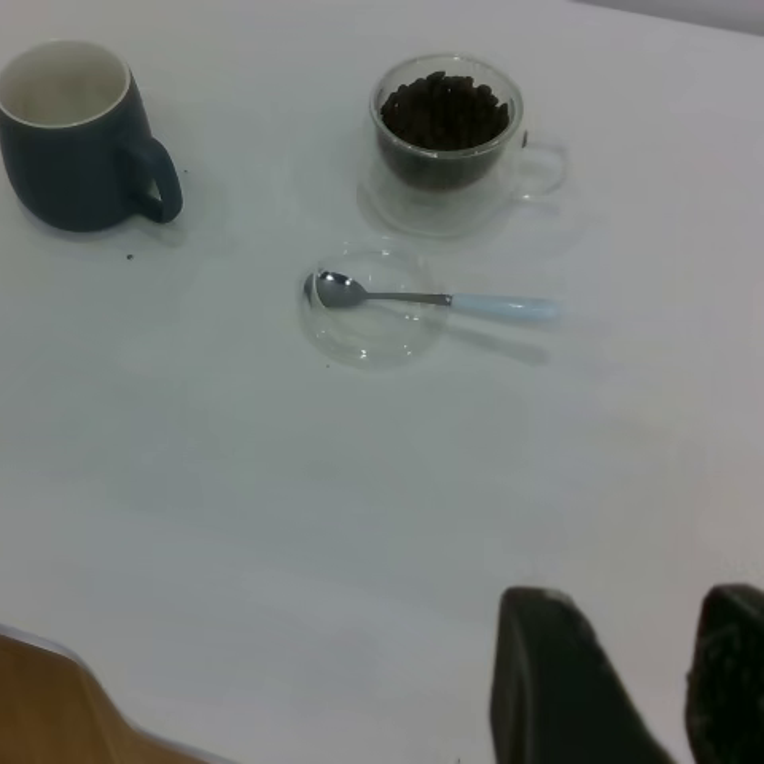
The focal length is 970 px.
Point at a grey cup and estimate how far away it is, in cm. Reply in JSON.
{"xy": [72, 136], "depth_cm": 54.3}
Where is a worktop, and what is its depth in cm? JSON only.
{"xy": [144, 479], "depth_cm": 52.0}
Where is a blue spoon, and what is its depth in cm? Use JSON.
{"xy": [432, 296], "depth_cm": 57.5}
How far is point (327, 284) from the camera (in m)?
0.583
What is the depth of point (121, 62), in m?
0.558
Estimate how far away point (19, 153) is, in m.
0.565
